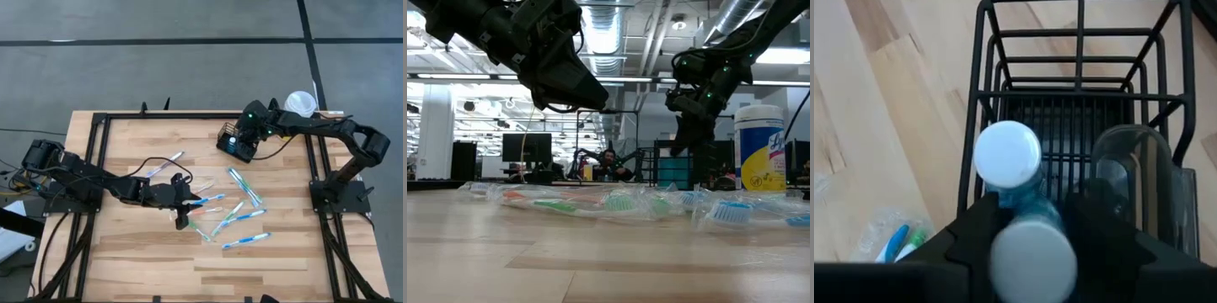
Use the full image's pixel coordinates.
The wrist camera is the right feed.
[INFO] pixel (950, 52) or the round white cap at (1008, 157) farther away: Pixel (950, 52).
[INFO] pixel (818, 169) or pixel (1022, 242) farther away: Pixel (818, 169).
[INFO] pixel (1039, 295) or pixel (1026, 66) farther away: Pixel (1026, 66).
